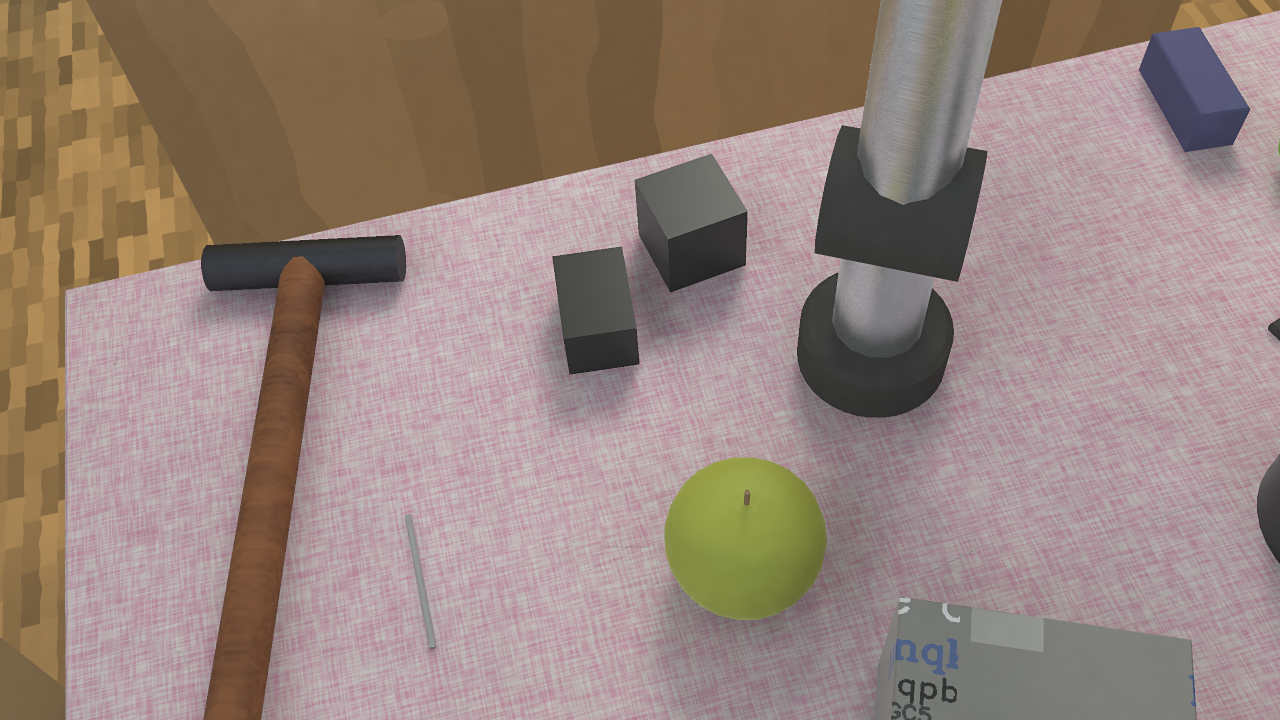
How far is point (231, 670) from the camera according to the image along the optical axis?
55.5cm

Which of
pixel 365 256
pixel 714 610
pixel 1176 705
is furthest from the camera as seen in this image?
pixel 365 256

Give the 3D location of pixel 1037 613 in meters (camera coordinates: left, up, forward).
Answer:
(-0.187, -0.119, 0.579)

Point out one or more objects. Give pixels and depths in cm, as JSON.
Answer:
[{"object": "block", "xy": [691, 222], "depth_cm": 66.2}]

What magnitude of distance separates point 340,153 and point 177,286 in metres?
0.47

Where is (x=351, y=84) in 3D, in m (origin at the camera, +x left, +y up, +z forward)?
(0.257, 0.245, 1.096)

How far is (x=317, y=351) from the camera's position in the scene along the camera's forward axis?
2.243 feet

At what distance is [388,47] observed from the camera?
1.07 m

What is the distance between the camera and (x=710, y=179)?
2.225 feet

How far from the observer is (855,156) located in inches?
21.13

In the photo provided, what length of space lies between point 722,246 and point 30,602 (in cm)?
94.4

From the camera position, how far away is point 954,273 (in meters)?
0.54

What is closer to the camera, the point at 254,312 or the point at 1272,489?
the point at 1272,489

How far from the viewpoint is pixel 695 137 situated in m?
1.27

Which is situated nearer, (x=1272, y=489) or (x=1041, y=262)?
(x=1272, y=489)

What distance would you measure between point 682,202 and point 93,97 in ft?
4.27

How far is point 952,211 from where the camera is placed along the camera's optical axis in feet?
1.72

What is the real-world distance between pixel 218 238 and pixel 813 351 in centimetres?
77.3
